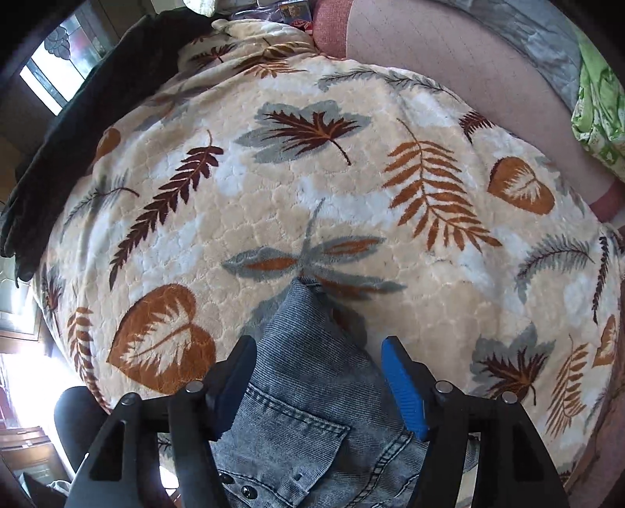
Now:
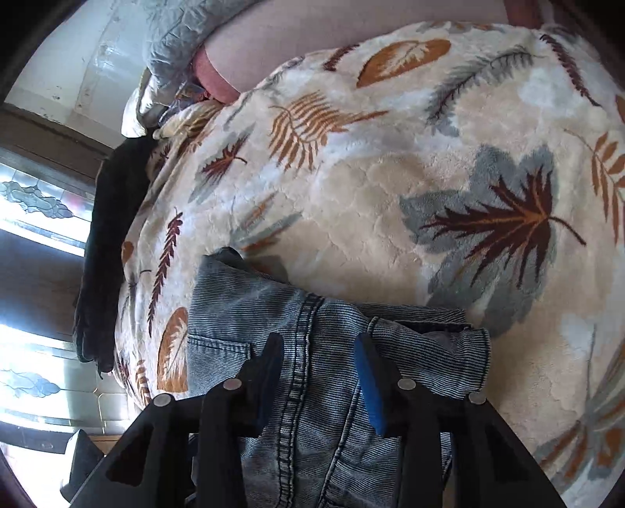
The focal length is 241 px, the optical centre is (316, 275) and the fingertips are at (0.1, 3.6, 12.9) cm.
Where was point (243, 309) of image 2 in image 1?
[355, 393]
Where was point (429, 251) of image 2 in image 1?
[473, 379]
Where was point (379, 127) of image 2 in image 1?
[496, 265]
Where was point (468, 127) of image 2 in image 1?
[531, 301]
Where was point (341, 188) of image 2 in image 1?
[455, 303]
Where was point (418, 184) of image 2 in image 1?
[492, 332]
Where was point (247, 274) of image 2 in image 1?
[353, 347]
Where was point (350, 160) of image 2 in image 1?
[475, 288]
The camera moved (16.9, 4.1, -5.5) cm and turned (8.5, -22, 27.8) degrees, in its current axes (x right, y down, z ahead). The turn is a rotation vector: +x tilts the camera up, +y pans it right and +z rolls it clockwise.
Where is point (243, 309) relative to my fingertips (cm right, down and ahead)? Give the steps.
In image 1: (355, 393)
Lens distortion: small
Corrected for the turn = (355, 393) rotated by (-8.5, 22, -27.8) degrees = (551, 403)
Disparity in x = 551 - 243 = 308 px
Pixels from centre = 551 - 316 = 235 px
Depth = (focal length * move right - pixels from centre * move ahead) / disparity = (241 * 16.9 - 235 * (-5.5)) / 308 = (4072.9 - (-1292.5)) / 308 = 5365.4 / 308 = 17.4 cm
Right of the camera: about -5.5 cm
Down from the camera: about 2.5 cm
Offset = (right, down, depth) - fingertips = (-5.5, 2.5, 17.4) - (0.1, 3.6, 12.9) = (-5.6, -1.1, 4.5) cm
If I closed now, would that point be between the fingertips? no
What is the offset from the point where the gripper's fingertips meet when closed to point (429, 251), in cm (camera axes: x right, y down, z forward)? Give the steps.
In image 1: (473, 379)
Lens distortion: too large to triangulate
Depth: about 15.2 cm
Right of the camera: about 7.8 cm
Down from the camera: about -1.6 cm
Offset = (right, down, depth) - fingertips = (7.8, -1.6, 15.2) - (0.1, 3.6, 12.9) = (7.7, -5.2, 2.3) cm
If I closed now, would that point be between the fingertips? no
